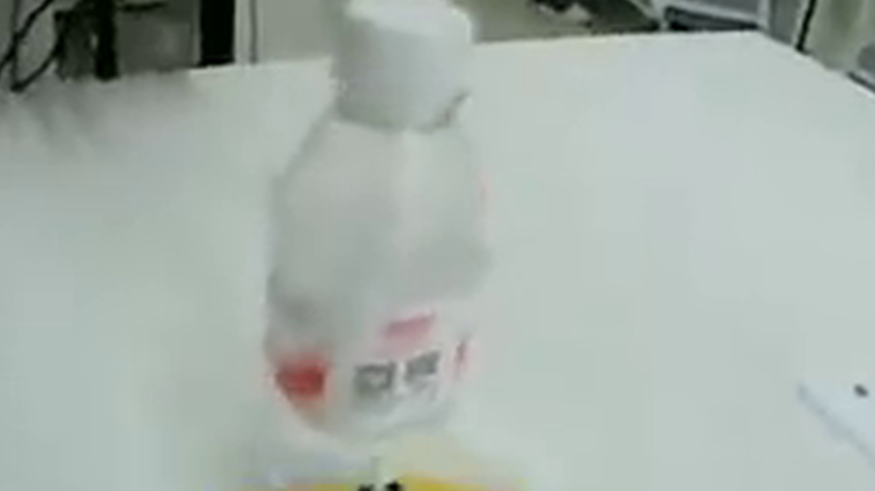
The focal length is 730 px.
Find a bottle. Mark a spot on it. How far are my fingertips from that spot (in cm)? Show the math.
Where the fingertips would meet: pixel (434, 460), depth ≈ 12.8 cm
Bottle: pixel (378, 274), depth ≈ 17.3 cm
Ahead = object depth - fingertip depth = 17.3 - 12.8 = 4.5 cm
Right of the fingertips ≈ -1.0 cm
Down from the fingertips ≈ -2.9 cm
Straight-line distance = sqrt(ahead^2 + right^2 + down^2) = sqrt(4.5^2 + (-1.0)^2 + (-2.9)^2) = 5.4 cm
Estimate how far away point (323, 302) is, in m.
0.18
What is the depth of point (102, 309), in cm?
31.6
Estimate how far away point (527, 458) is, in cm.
26.8
